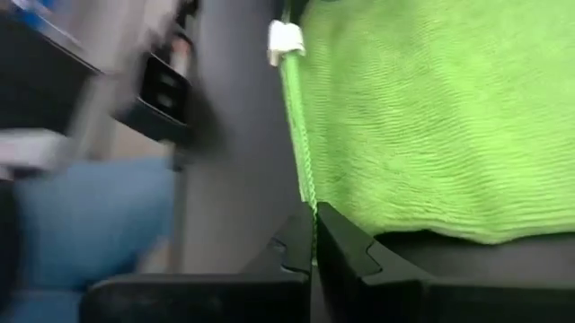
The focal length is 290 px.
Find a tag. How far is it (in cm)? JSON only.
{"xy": [287, 38], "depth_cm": 15.5}
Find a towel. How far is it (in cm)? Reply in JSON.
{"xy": [431, 117], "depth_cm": 12.6}
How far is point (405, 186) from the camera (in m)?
0.117
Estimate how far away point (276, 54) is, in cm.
15.8
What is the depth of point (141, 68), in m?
0.184
